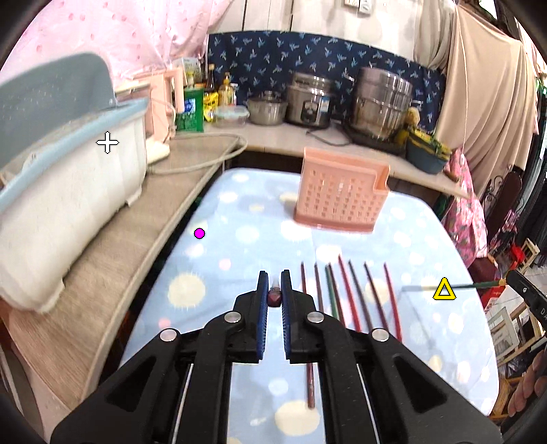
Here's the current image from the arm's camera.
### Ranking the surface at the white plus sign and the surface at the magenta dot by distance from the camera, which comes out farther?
surface at the magenta dot

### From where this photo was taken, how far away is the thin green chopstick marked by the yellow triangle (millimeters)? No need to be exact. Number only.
320

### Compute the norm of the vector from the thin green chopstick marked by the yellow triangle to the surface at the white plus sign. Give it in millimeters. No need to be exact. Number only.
658

